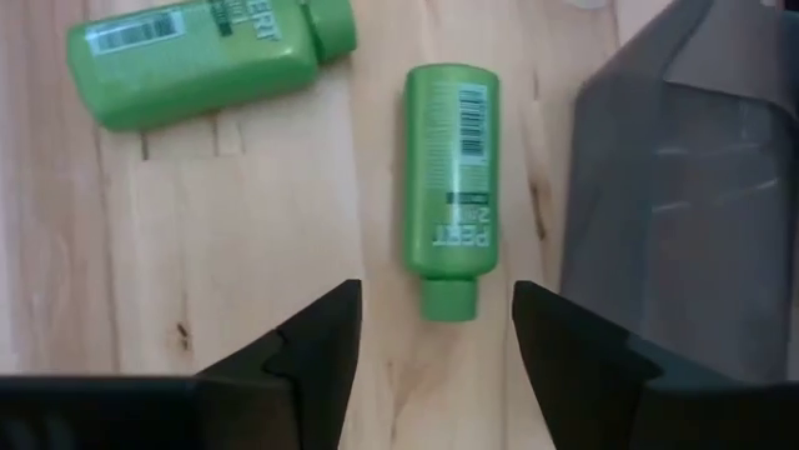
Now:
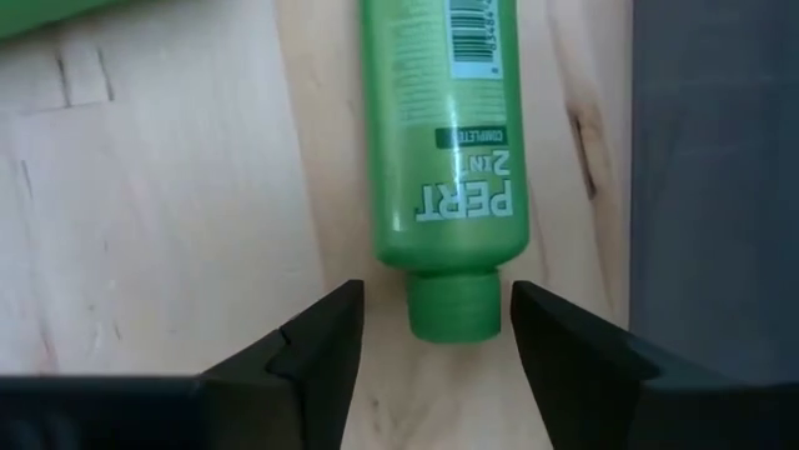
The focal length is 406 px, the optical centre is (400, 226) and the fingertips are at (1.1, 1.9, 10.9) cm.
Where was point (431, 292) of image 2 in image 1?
[433, 289]
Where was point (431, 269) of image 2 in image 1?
[434, 275]
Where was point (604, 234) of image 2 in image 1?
[548, 262]
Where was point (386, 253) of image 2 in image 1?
[410, 262]
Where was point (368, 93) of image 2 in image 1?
[407, 166]
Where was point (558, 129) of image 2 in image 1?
[522, 194]
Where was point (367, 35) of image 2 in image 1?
[411, 133]
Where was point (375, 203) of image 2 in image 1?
[405, 232]
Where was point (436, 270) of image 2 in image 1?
[437, 276]
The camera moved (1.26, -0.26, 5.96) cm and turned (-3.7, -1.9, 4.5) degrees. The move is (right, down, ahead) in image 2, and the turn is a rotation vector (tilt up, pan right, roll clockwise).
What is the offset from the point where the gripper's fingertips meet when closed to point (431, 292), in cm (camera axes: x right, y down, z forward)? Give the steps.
Match in image 1: (433, 289)
Lens distortion: small
Corrected for the turn = (433, 289) rotated by (3.7, 1.9, -4.5) degrees = (450, 259)
Parallax in y = 259 − 292 = -33 px
Pixels from centre = 259 − 226 = 33 px
Depth = (focal length × move down − pixels from centre × move ahead) ÷ parallax = (406 × (-0.26) − 33 × 5.96) ÷ (-33) = (-105.56 − 196.68) ÷ (-33) = -302.24 ÷ (-33) = 9.2 cm
Right of the camera = (x − centre x) × depth ÷ focal length = (431 − 400) × 9.2 ÷ 406 = 0.7 cm
Down from the camera = (y − centre y) × depth ÷ focal length = (292 − 226) × 9.2 ÷ 406 = 1.5 cm
Offset = (right, down, depth) − fingertips = (0.7, 1.5, 9.2) − (1.1, 1.9, 10.9) = (-0.4, -0.4, -1.7) cm
Between the fingers? yes
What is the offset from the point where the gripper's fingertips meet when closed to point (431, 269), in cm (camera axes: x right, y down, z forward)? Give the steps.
Match in image 1: (434, 275)
Lens distortion: small
Corrected for the turn = (434, 275) rotated by (3.7, 1.9, -4.5) degrees = (450, 245)
Parallax in y = 245 − 269 = -24 px
Pixels from centre = 245 − 226 = 19 px
Depth = (focal length × move down − pixels from centre × move ahead) ÷ parallax = (406 × (-0.26) − 19 × 5.96) ÷ (-24) = (-105.56 − 113.24) ÷ (-24) = -218.8 ÷ (-24) = 9.1 cm
Right of the camera = (x − centre x) × depth ÷ focal length = (431 − 400) × 9.1 ÷ 406 = 0.7 cm
Down from the camera = (y − centre y) × depth ÷ focal length = (269 − 226) × 9.1 ÷ 406 = 1.0 cm
Offset = (right, down, depth) − fingertips = (0.7, 1.0, 9.1) − (1.1, 1.9, 10.9) = (-0.4, -0.9, -1.8) cm
Between the fingers? maybe
